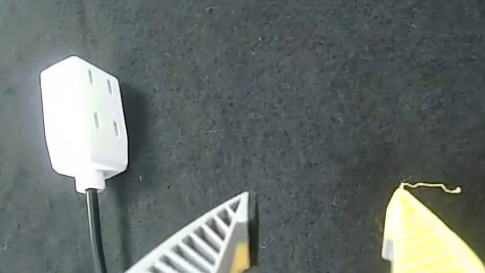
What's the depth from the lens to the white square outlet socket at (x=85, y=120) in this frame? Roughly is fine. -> 8 inches
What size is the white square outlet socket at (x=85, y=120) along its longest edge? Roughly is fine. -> 2 inches
